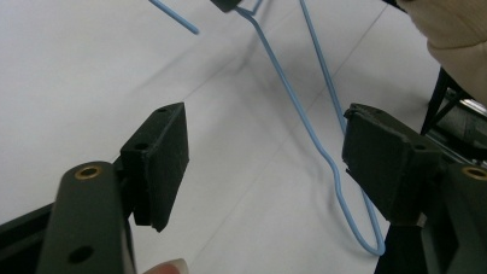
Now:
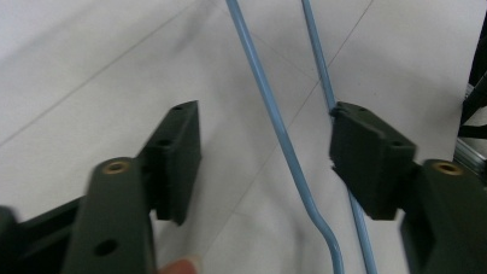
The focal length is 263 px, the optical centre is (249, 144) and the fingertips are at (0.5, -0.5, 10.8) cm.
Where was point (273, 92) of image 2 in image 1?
[293, 94]
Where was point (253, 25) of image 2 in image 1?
[276, 51]
